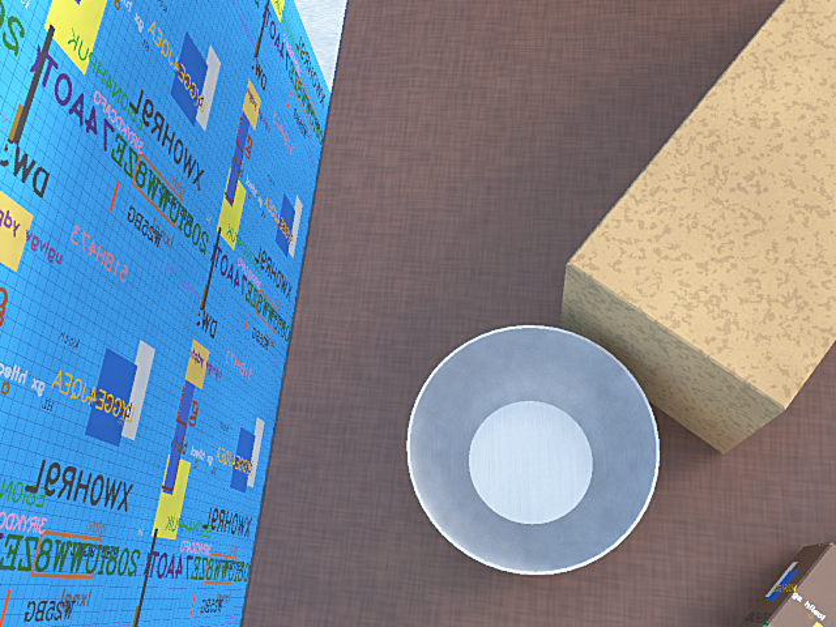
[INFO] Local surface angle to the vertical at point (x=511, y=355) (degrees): 25°
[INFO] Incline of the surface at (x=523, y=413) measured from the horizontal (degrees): 0°
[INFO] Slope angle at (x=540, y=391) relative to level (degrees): 46°
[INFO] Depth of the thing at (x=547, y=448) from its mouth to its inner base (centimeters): 4 cm
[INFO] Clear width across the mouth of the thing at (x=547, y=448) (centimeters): 9 cm
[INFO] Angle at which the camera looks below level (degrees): 69°
